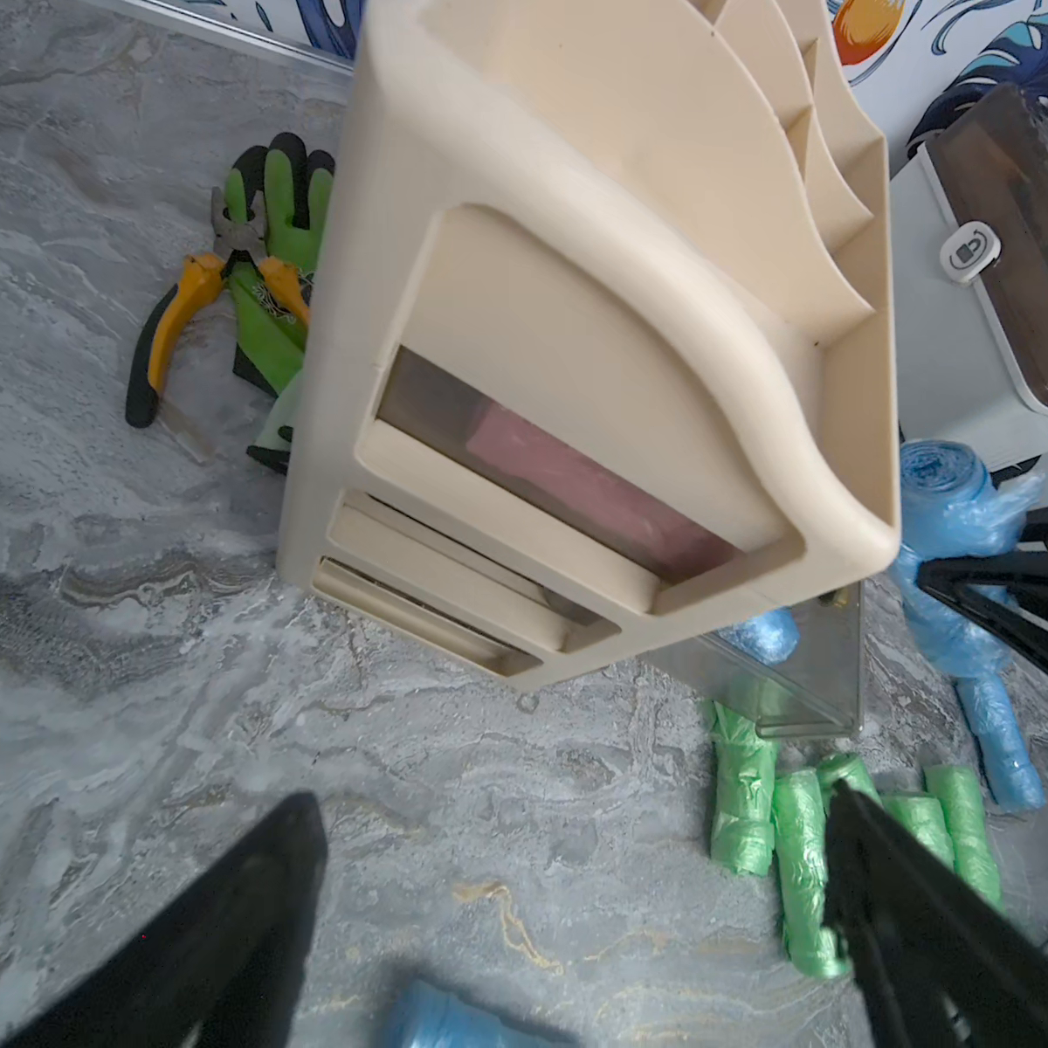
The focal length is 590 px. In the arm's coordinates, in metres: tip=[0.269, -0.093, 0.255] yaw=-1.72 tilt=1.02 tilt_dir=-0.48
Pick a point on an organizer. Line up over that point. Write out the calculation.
Organizer: pixel (596, 456)
Going straight down, the gripper lands at: (346, 818)
Gap right in the image ≈ 0.020 m
Gap up in the image ≈ 0.085 m
Image right, in the arm's axes = (cos(yaw), sin(yaw)) = (cos(-1.72), sin(-1.72)) = (-0.149, -0.989)
Image up, in the arm's axes = (-sin(yaw), cos(yaw)) = (0.989, -0.149)
Move = gap right * image right + gap up * image up = 0.020 * (-0.149, -0.989) + 0.085 * (0.989, -0.149) = (0.081, -0.032) m
New position = tip + move = (0.269, -0.093) + (0.081, -0.032) = (0.350, -0.125) m
Length of the move = sqrt(0.081^2 + (-0.032)^2) = 0.087 m
Already lined up (within 0.02 m)? 0.087 >= 0.02, so no
